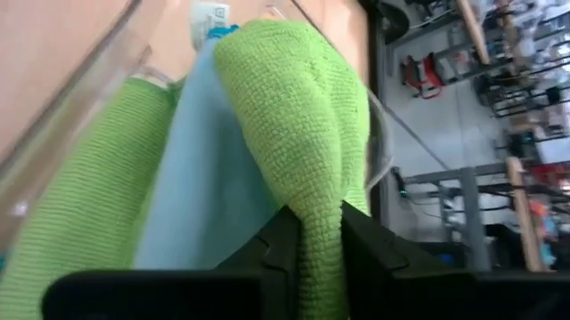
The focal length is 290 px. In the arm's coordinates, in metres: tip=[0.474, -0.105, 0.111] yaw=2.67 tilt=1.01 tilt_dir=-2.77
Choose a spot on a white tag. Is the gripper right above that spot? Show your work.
White tag: at (216, 14)
Spot straight below the gripper: (172, 228)
Error right in the picture: about -0.029 m (measured in the arm's xy plane; from this camera angle, the point appears right of the landing spot)
Error up in the picture: about 0.099 m
Picture right, in the arm's axes = (cos(yaw), sin(yaw)) = (cos(2.67), sin(2.67)) = (-0.891, 0.454)
Picture up, in the arm's axes = (-sin(yaw), cos(yaw)) = (-0.454, -0.891)
Move = error right * picture right + error up * picture up = -0.029 * (-0.891, 0.454) + 0.099 * (-0.454, -0.891) = (-0.019, -0.101) m
Target = tip + move = (0.474, -0.105) + (-0.019, -0.101) = (0.455, -0.206) m
Distance to move = sqrt((-0.019)^2 + (-0.101)^2) = 0.103 m
Lined up (within 0.02 m)? 0.103 >= 0.02, so no
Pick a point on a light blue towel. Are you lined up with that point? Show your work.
Light blue towel: at (215, 204)
Spot straight below the gripper: (172, 228)
Error right in the picture: about -0.023 m (measured in the arm's xy plane; from this camera angle, the point appears right of the landing spot)
Error up in the picture: about 0.003 m
Picture right, in the arm's axes = (cos(yaw), sin(yaw)) = (cos(2.67), sin(2.67)) = (-0.891, 0.454)
Picture up, in the arm's axes = (-sin(yaw), cos(yaw)) = (-0.454, -0.891)
Move = error right * picture right + error up * picture up = -0.023 * (-0.891, 0.454) + 0.003 * (-0.454, -0.891) = (0.019, -0.013) m
Target = tip + move = (0.474, -0.105) + (0.019, -0.013) = (0.493, -0.118) m
Distance to move = sqrt(0.019^2 + (-0.013)^2) = 0.023 m
Lined up (within 0.02 m)? 0.023 >= 0.02, so no
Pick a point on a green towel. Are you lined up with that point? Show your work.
Green towel: at (77, 235)
Spot straight below the gripper: (172, 228)
Error right in the picture: about -0.059 m
Error up in the picture: about -0.009 m
Picture right, in the arm's axes = (cos(yaw), sin(yaw)) = (cos(2.67), sin(2.67)) = (-0.891, 0.454)
Picture up, in the arm's axes = (-sin(yaw), cos(yaw)) = (-0.454, -0.891)
Move = error right * picture right + error up * picture up = -0.059 * (-0.891, 0.454) + (-0.009) * (-0.454, -0.891) = (0.057, -0.019) m
Target = tip + move = (0.474, -0.105) + (0.057, -0.019) = (0.531, -0.124) m
Distance to move = sqrt(0.057^2 + (-0.019)^2) = 0.060 m
Lined up (within 0.02 m)? 0.060 >= 0.02, so no
